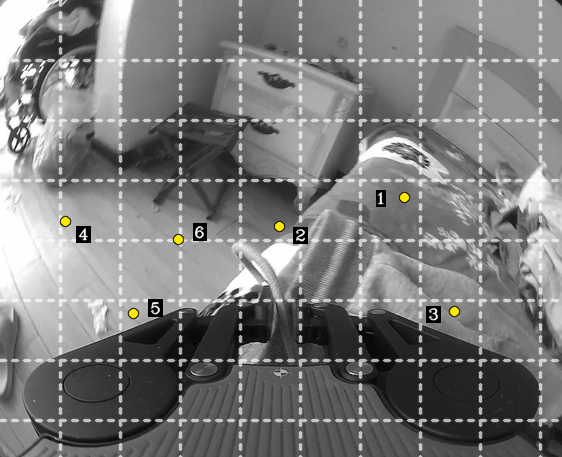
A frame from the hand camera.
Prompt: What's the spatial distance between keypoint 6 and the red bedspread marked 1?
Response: 25.8 inches

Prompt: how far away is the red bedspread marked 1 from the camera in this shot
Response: 14.2 inches

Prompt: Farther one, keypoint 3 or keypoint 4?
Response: keypoint 4

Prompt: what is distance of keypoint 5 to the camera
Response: 22.2 inches

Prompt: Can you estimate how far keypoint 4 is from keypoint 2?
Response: 30.1 inches

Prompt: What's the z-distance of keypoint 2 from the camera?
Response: 37.6 inches

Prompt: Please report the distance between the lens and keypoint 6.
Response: 30.5 inches

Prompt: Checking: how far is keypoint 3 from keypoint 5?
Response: 26.0 inches

